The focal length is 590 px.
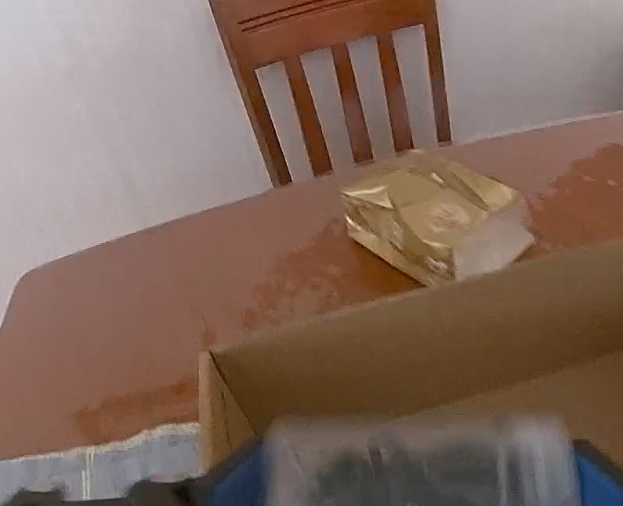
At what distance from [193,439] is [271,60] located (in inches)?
29.34

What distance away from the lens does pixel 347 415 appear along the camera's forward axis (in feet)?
1.154

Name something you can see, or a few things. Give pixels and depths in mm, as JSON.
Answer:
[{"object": "open cardboard box", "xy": [592, 301], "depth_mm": 319}, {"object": "gold foil packet", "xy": [427, 215], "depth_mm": 430}]

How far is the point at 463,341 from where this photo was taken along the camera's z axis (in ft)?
1.059

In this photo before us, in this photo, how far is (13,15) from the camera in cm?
90.1

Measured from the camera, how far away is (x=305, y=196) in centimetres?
59.3

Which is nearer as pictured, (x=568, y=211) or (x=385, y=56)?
(x=568, y=211)

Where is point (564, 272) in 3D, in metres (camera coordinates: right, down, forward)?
(0.140, 0.009, 0.302)

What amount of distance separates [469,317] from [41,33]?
0.965 meters

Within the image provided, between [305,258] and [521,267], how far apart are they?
25.0 centimetres

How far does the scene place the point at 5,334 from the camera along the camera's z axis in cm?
55.3

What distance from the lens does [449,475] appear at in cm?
11.3

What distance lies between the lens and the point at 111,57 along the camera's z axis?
98.8 cm

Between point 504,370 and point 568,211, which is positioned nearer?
point 504,370

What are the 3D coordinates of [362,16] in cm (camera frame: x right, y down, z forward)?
(7.5, -41.6, 96.2)

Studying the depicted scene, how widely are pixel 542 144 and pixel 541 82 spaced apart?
2.086 feet

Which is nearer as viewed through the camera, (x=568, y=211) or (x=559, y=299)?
(x=559, y=299)

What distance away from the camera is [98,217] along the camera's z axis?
117.9 cm
